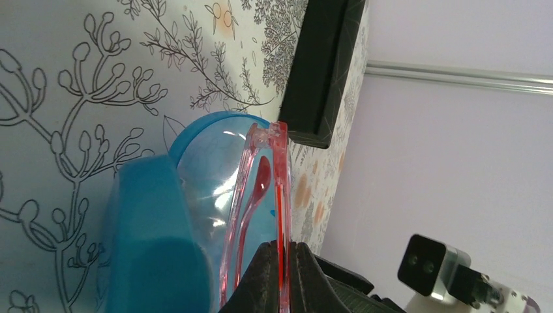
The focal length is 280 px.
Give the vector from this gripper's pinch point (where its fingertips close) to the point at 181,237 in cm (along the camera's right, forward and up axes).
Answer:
(-3.6, 0.5, 0.5)

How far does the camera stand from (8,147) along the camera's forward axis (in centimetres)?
6.2

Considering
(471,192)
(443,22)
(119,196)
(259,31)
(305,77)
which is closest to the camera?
(119,196)

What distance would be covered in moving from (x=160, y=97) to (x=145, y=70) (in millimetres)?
11

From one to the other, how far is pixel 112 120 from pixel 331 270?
0.636 feet

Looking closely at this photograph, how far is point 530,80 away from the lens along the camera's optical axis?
59.1 cm

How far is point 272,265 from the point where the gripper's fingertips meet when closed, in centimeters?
2.1

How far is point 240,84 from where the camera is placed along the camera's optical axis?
151 millimetres

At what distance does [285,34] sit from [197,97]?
0.100 metres

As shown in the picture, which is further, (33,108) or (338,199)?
(338,199)

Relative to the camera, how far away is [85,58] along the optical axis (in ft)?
0.242

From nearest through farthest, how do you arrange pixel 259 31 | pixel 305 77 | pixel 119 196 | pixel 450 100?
1. pixel 119 196
2. pixel 259 31
3. pixel 305 77
4. pixel 450 100

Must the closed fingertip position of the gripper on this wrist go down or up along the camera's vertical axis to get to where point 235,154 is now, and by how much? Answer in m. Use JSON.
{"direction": "up", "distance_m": 0.035}

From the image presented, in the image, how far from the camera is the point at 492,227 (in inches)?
21.70

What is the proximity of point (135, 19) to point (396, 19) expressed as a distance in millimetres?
585

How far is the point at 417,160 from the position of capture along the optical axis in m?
0.623

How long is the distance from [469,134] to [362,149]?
229 millimetres

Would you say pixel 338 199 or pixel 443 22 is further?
pixel 338 199

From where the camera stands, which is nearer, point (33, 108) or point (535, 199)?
point (33, 108)

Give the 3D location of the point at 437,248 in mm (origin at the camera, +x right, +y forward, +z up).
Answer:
(120, 209, -69)

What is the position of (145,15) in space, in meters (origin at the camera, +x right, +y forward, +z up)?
(-0.041, 0.088, 0.044)

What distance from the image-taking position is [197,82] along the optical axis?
0.388 feet

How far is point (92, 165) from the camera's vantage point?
8.2cm

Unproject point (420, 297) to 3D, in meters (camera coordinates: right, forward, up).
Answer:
(0.107, 0.209, -0.106)

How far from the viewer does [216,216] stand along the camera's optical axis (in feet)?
0.433

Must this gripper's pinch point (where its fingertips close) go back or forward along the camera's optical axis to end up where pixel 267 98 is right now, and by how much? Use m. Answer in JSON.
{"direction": "forward", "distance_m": 0.090}

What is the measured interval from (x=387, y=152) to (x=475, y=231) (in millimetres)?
229
